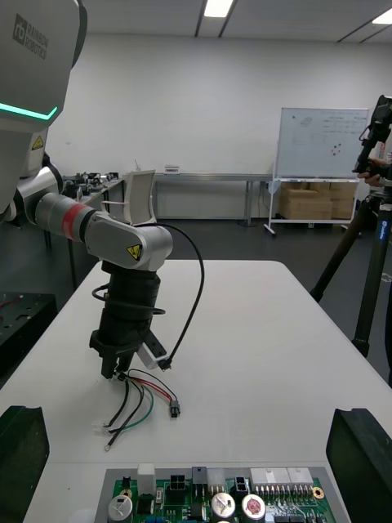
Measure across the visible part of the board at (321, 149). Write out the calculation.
Real size ≈ 90.3 cm
Edges: (321, 178), (322, 109)
Size in the image = √((322 - 321)² + (178 - 109)²) = 69 px
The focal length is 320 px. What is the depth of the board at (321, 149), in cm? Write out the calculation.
Distance from the camera = focal length × real size / size in the image = 320 × 90.3 / 69 = 418.8 cm
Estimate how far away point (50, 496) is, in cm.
38.8
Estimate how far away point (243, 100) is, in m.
4.718
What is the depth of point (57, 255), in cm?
353.0
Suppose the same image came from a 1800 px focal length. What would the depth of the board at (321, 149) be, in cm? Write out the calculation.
Distance from the camera = focal length × real size / size in the image = 1800 × 90.3 / 69 = 2355.7 cm
